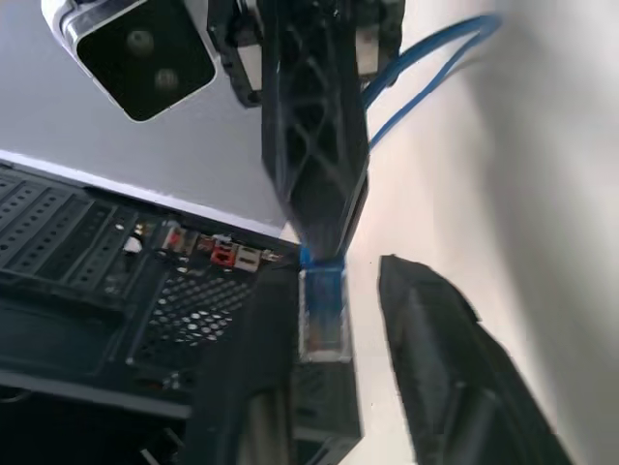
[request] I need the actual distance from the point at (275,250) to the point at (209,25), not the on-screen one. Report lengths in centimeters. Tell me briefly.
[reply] Between the point at (275,250) and the point at (209,25), the distance is 27.0 cm.
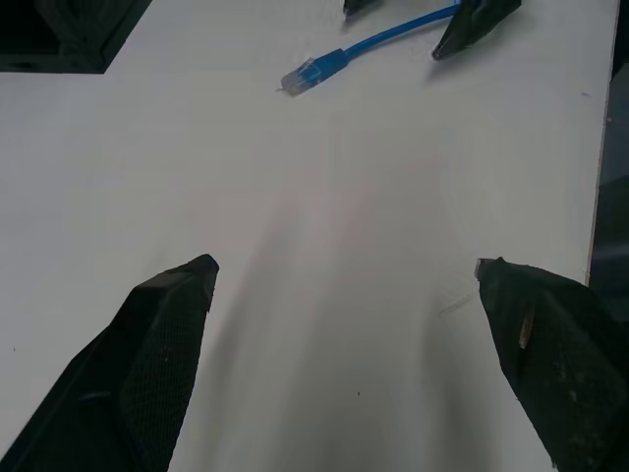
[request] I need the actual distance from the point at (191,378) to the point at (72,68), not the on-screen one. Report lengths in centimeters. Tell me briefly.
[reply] Between the point at (191,378) and the point at (72,68), the distance is 26.1 cm.
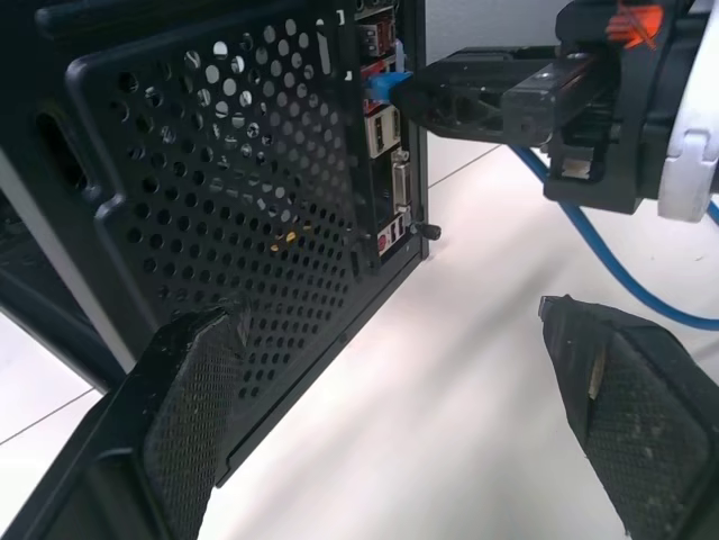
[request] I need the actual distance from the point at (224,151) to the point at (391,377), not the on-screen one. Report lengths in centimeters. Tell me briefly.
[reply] Between the point at (224,151) and the point at (391,377), the distance is 14.4 cm.
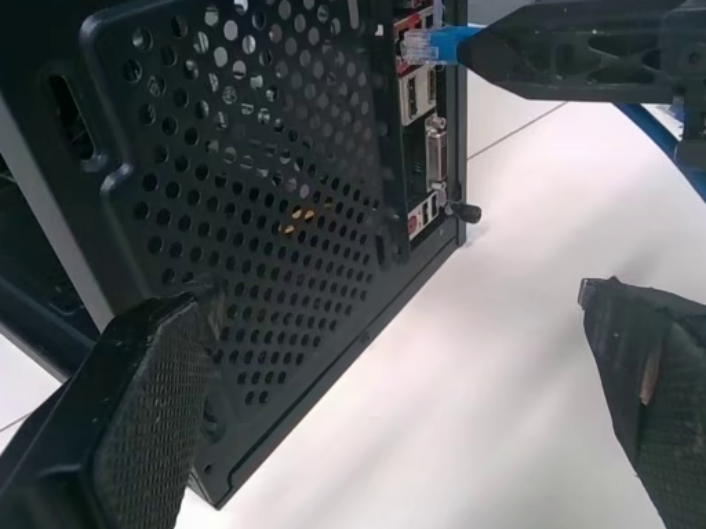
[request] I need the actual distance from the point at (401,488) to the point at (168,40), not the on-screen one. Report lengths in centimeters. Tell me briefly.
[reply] Between the point at (401,488) and the point at (168,40), the distance is 17.0 cm.
